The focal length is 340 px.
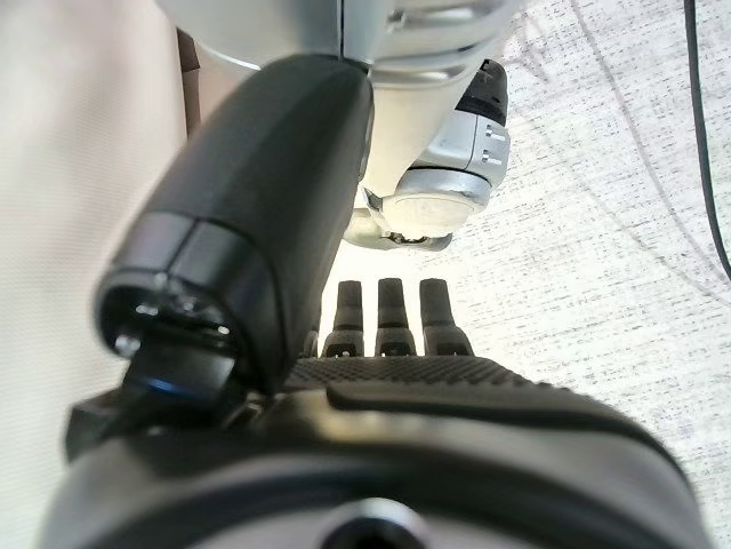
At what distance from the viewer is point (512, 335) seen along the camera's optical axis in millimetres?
586

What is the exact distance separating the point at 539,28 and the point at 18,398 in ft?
2.671

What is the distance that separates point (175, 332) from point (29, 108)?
38.6 cm

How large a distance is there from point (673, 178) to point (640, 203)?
0.058m

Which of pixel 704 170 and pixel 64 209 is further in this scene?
pixel 704 170

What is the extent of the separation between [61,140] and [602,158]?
71.6cm

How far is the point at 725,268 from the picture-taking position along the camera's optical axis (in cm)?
51.2

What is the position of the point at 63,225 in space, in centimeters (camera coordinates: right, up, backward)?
(-23.5, 4.0, -29.7)

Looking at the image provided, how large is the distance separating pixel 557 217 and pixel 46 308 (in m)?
0.674

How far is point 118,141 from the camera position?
343mm

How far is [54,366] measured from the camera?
27.5cm

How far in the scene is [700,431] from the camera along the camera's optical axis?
1.687 ft

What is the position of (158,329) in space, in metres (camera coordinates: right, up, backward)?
(-0.026, -0.008, -0.051)

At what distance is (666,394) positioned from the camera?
0.527m

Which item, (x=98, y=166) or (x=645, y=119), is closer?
(x=98, y=166)

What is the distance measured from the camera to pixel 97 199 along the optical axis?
1.041ft

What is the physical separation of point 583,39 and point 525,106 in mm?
129

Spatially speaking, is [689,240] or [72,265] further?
[689,240]

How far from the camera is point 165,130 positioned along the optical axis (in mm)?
389

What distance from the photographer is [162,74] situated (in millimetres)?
405

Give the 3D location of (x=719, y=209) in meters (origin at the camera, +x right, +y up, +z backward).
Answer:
(0.580, 0.096, -0.514)
